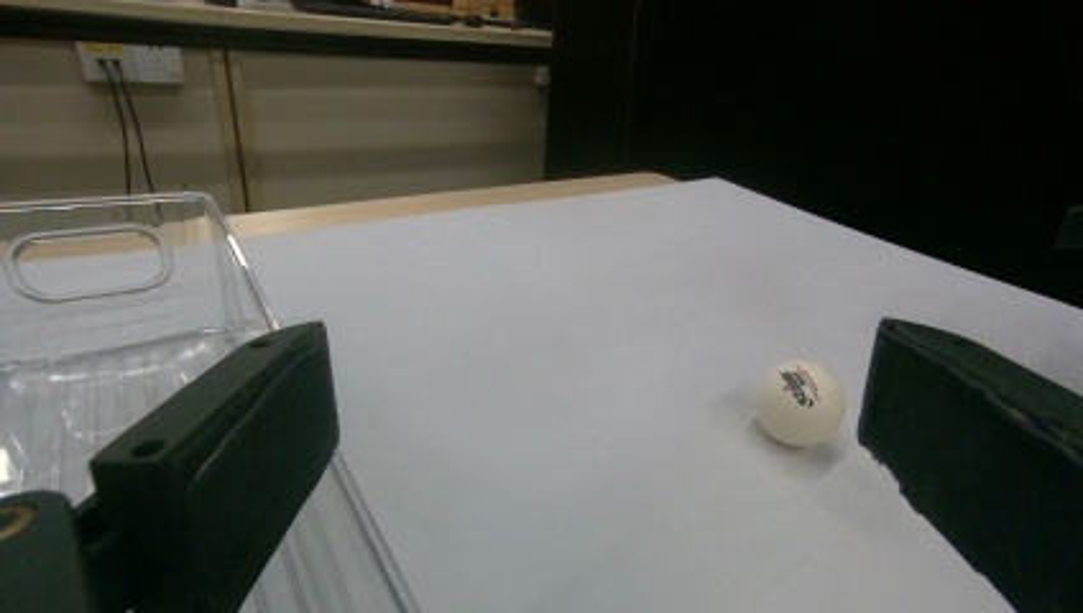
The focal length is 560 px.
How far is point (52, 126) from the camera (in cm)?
111.2
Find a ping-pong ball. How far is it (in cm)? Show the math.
Position in the image: (798, 397)
Opposite edges: (799, 361), (799, 445)
Span in pixels = 445 - 361 = 84 px
Physical span ~ 3.7 cm
Depth = focal length * physical span / span in pixels = 560 * 3.7 / 84 = 24.7 cm
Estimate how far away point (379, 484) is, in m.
0.215
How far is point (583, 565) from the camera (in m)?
0.195
